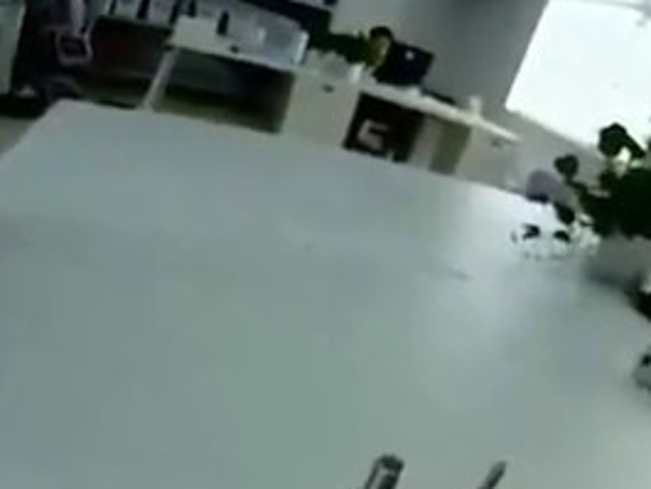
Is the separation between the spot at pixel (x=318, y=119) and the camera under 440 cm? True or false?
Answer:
true
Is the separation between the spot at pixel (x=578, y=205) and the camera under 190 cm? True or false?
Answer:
true
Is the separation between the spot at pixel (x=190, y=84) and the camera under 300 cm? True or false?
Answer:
false
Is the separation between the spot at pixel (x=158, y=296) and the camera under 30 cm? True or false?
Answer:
false
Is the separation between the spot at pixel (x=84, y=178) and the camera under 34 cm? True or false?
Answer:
false
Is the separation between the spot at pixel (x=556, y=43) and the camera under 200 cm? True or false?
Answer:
false
